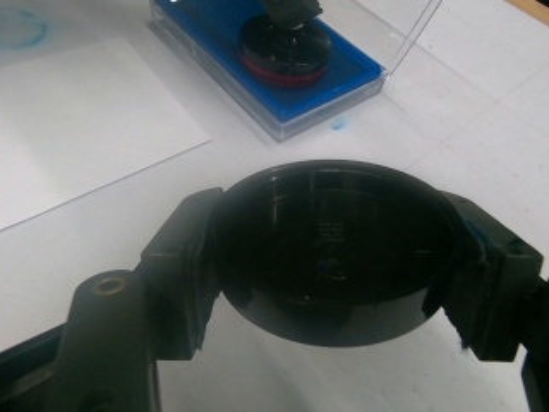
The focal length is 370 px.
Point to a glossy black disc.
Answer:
(333, 249)

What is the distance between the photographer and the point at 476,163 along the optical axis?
0.213 meters

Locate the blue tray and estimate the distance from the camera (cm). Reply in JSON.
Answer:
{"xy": [292, 103], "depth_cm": 20.0}

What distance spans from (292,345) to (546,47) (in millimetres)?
337

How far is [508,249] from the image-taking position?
0.231 ft

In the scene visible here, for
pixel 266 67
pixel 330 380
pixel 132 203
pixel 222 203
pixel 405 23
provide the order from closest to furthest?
pixel 222 203, pixel 330 380, pixel 132 203, pixel 266 67, pixel 405 23

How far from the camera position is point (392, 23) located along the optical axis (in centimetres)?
29.4

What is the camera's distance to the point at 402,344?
0.147 metres

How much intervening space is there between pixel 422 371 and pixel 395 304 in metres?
0.092

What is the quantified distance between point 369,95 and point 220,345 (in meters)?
0.173

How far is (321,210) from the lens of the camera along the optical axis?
0.107 m

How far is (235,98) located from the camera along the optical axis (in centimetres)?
21.5

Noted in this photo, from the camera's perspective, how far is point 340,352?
0.469ft

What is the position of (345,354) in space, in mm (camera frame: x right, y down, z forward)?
(28, 57, 143)

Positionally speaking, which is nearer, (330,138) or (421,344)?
(421,344)

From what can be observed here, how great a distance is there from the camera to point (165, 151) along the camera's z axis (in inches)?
7.48

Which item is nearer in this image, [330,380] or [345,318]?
[345,318]

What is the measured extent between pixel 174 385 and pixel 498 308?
0.352 feet

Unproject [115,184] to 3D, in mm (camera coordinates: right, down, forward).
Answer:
(-73, -10, 176)
